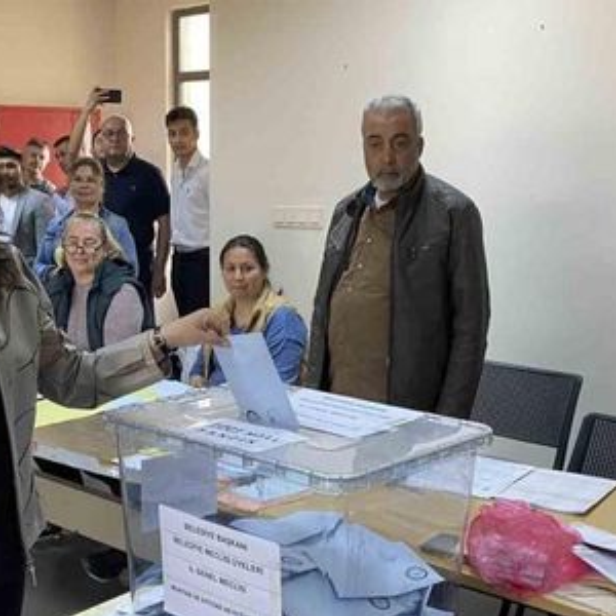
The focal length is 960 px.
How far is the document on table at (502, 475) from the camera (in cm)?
217.4
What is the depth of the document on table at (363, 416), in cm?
137.5
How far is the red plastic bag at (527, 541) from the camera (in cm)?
166.7
